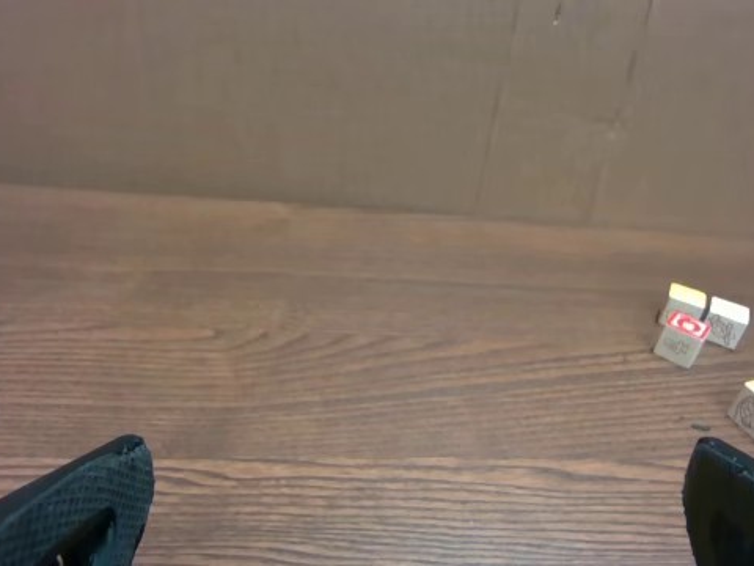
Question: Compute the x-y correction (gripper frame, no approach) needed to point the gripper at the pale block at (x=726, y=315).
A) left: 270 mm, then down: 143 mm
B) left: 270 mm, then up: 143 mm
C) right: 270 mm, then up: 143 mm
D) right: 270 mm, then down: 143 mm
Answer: D)

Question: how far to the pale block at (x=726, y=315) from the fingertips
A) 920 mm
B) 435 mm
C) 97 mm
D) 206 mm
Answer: B)

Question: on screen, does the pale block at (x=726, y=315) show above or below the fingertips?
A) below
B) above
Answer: B)

